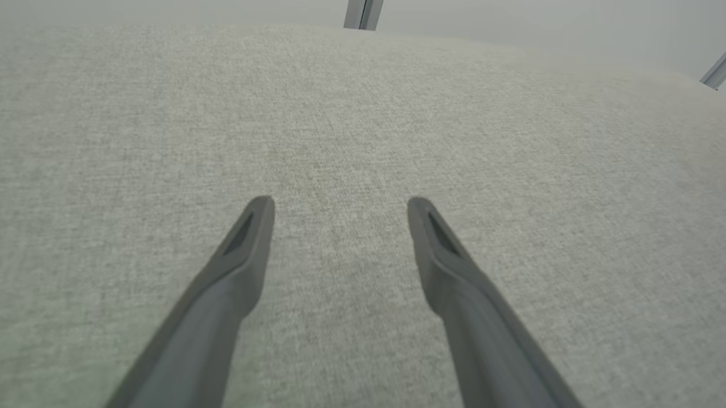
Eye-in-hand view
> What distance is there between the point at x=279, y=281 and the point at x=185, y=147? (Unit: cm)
7 cm
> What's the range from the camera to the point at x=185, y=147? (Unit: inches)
6 in
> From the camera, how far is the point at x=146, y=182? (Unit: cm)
12 cm
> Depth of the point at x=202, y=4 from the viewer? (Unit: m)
0.49 m
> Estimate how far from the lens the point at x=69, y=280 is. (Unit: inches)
4 in
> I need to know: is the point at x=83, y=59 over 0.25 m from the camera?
No
